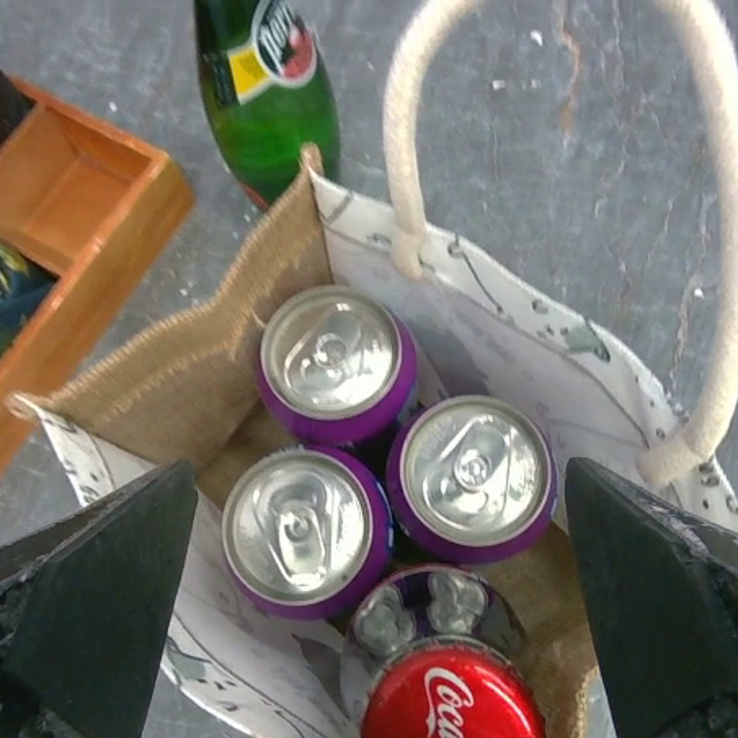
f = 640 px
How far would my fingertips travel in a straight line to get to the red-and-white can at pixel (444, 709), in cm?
6.6 cm

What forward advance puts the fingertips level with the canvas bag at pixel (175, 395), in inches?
2.8 in

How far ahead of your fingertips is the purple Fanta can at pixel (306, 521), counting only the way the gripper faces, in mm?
29 mm

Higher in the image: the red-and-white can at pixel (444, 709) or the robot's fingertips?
The robot's fingertips

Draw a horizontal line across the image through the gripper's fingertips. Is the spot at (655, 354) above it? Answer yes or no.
Yes

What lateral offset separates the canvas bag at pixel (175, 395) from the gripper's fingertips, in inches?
Left 3.0 in

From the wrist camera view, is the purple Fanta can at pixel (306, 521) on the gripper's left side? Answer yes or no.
Yes

